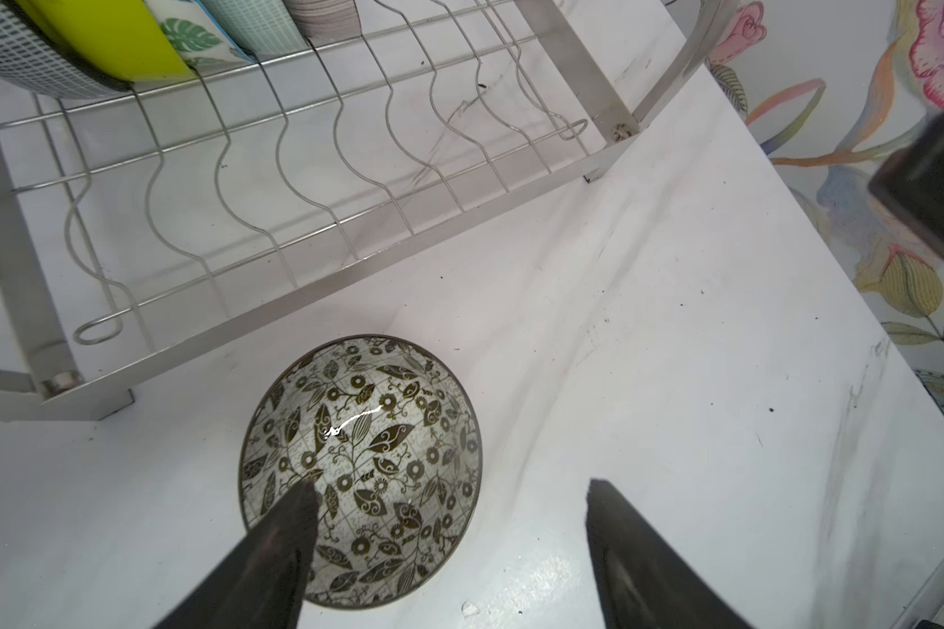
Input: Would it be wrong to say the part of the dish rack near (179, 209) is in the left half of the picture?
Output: no
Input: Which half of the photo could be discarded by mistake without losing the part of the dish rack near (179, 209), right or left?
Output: right
